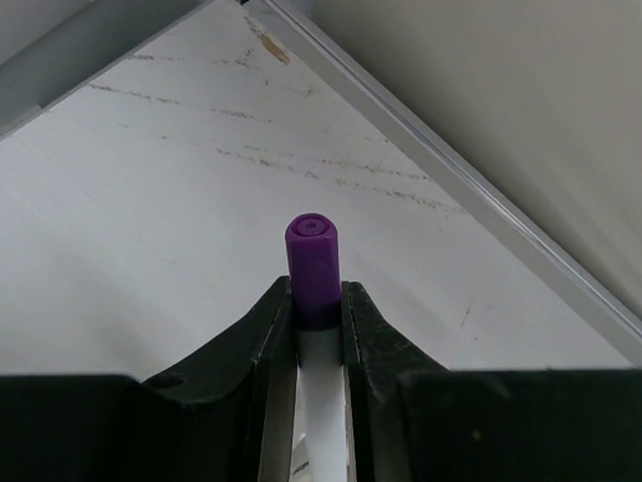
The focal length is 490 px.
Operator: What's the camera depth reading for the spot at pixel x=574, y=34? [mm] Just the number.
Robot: 277
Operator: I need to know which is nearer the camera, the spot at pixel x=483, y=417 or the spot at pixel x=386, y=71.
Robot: spot at pixel x=483, y=417
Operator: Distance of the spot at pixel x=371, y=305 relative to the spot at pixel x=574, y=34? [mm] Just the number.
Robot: 250
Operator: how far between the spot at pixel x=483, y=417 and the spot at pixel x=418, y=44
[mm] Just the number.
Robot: 386
